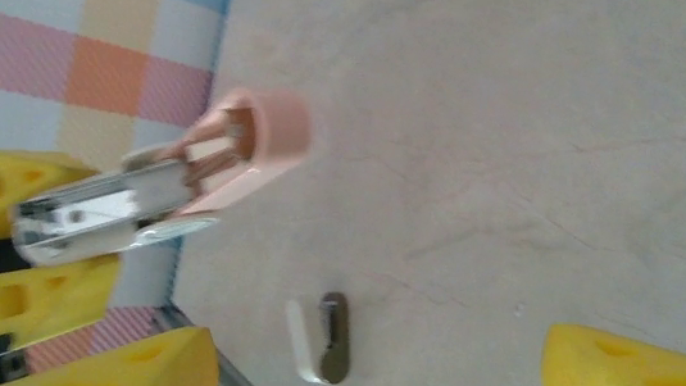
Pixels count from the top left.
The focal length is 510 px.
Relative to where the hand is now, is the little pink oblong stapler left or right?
left
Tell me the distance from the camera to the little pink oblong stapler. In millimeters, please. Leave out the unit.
158
